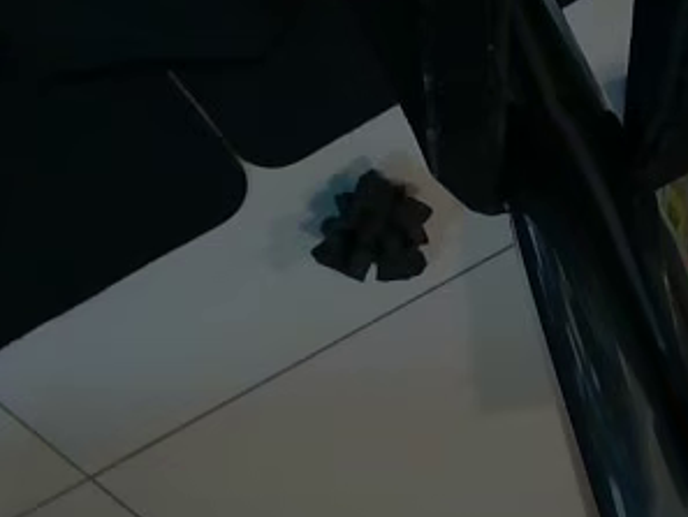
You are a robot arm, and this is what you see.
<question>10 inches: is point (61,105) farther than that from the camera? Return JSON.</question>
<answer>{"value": true}</answer>
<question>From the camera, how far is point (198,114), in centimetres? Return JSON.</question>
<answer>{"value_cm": 74.2}</answer>
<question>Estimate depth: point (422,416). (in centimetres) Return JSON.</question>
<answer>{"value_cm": 92.7}</answer>
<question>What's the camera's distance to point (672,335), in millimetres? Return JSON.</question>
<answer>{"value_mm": 84}</answer>
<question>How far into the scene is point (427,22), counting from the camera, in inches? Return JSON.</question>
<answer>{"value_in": 2.8}</answer>
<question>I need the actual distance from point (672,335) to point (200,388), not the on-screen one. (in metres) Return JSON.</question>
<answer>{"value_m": 0.828}</answer>
